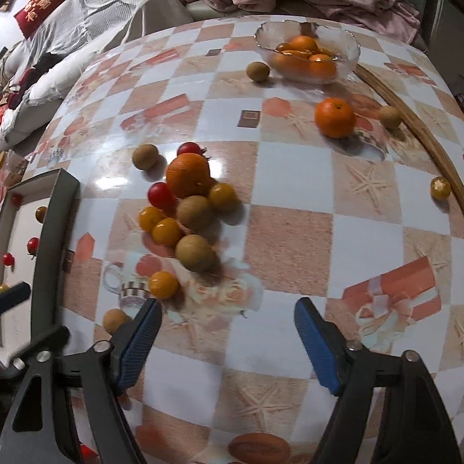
The tangerine at [335, 118] is how far from the camera?
(A) 10 cm (B) 15 cm
(B)
Would a 1.3 cm slot accommodate the brown round fruit at [193, 251] widthwise?
(A) No (B) Yes
(A)
If I'm looking through this camera, how far away is the brown round fruit at [193, 251]?
(A) 15 cm (B) 7 cm (C) 3 cm (D) 32 cm
(A)
